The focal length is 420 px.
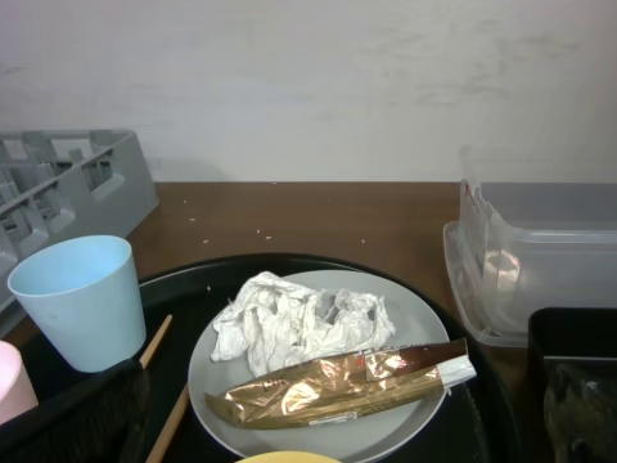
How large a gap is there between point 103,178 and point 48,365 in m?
0.24

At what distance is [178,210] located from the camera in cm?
58.1

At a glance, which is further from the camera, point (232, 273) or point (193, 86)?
point (193, 86)

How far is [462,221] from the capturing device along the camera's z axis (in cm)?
39.9

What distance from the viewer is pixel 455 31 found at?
500mm

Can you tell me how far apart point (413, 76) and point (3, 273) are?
485mm

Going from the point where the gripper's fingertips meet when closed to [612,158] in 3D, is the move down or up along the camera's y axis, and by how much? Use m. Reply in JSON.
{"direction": "up", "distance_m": 0.110}

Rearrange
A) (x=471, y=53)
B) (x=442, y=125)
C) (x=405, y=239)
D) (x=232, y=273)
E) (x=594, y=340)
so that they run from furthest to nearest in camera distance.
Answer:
1. (x=442, y=125)
2. (x=471, y=53)
3. (x=405, y=239)
4. (x=232, y=273)
5. (x=594, y=340)

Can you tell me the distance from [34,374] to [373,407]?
0.841 feet

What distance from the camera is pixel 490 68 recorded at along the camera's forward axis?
20.22 inches

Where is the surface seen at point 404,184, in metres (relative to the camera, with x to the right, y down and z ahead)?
(0.141, -0.069, 0.601)

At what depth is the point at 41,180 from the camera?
1.947ft

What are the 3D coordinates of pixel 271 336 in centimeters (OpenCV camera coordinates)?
(-2.7, 8.0, 32.1)

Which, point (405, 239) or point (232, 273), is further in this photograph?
point (405, 239)

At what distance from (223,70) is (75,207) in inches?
10.37

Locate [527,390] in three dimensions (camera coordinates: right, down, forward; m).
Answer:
(0.155, 0.112, 0.280)

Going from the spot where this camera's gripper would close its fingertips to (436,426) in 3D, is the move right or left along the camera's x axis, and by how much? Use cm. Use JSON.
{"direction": "right", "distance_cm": 7.4}

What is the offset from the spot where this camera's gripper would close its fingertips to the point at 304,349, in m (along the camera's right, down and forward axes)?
(-0.011, 0.052, 0.215)

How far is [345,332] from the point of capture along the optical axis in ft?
1.05

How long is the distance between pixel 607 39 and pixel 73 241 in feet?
2.00

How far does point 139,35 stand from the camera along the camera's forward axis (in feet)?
1.87

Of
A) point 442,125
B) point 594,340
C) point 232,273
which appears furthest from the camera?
point 442,125

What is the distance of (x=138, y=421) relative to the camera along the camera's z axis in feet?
0.31

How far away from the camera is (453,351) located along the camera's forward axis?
0.860 ft

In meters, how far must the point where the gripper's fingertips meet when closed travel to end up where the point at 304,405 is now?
0.18

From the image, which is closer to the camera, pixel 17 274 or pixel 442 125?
pixel 17 274

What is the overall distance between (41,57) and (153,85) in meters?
0.16
